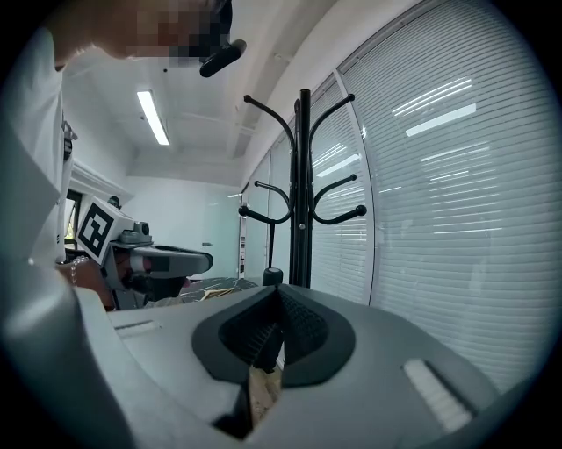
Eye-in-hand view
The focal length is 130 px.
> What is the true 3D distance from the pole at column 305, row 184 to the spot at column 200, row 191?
138.2 in
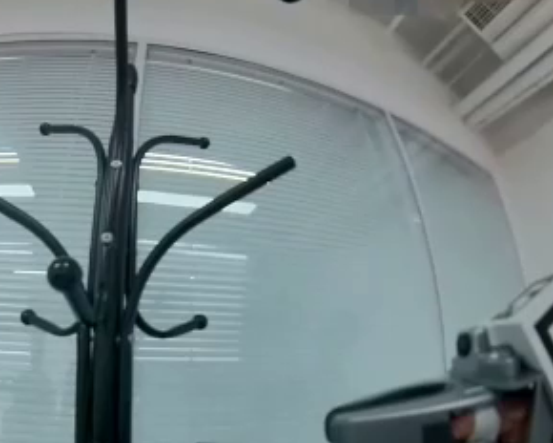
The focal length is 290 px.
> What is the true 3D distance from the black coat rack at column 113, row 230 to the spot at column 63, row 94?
32.6 in
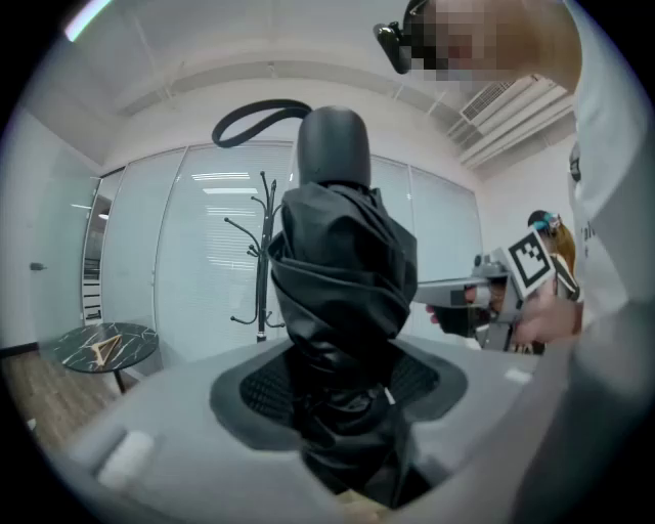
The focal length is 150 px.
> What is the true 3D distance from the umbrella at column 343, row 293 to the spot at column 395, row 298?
1.0 in
